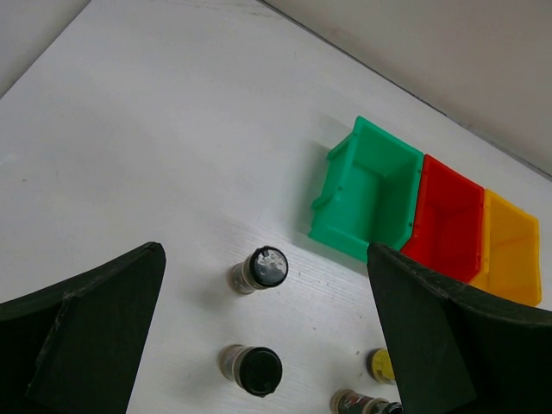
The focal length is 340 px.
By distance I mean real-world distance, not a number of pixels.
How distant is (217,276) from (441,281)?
34.7 centimetres

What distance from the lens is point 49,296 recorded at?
86mm

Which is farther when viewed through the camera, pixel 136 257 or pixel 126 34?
pixel 126 34

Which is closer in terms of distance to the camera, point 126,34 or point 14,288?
point 14,288

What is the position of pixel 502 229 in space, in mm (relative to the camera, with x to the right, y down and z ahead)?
(386, 31, 576)

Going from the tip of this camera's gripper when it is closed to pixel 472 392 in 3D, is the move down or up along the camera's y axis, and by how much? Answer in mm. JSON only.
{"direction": "down", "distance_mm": 23}

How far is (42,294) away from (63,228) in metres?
0.336

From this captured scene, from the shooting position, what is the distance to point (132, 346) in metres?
0.117

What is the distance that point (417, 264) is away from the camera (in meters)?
0.113

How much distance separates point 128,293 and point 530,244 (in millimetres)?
617

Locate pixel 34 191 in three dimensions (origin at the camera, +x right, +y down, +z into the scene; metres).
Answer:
(-0.273, -0.023, 0.374)

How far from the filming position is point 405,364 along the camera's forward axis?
108 millimetres

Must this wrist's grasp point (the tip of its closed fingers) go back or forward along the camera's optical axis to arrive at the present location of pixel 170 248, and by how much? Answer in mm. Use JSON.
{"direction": "forward", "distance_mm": 257}

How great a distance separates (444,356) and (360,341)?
40.5 centimetres

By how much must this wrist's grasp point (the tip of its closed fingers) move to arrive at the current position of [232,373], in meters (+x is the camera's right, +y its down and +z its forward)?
(-0.041, 0.149, 0.195)

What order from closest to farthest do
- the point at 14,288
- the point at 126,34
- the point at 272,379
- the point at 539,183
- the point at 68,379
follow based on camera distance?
the point at 68,379 → the point at 272,379 → the point at 14,288 → the point at 126,34 → the point at 539,183

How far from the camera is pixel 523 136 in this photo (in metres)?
0.700

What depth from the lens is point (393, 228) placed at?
1.546ft

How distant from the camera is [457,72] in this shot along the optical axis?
0.619 meters

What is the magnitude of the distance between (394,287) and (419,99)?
0.682 m

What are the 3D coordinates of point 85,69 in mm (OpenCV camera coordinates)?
(-253, -187, 438)

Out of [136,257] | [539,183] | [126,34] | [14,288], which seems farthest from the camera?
[539,183]

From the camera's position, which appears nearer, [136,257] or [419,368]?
[419,368]

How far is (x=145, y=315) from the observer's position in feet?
0.420

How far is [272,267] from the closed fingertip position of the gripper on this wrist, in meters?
0.190

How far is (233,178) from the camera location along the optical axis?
0.464 metres

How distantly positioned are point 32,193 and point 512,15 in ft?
2.323
